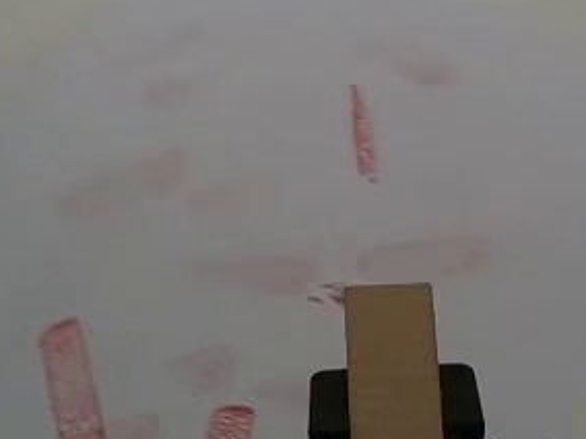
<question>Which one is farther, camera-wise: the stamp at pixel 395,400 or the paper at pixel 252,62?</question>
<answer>The paper.</answer>
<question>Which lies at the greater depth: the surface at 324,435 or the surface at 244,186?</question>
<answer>The surface at 244,186.</answer>
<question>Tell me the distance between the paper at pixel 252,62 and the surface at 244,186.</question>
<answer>48 mm.</answer>
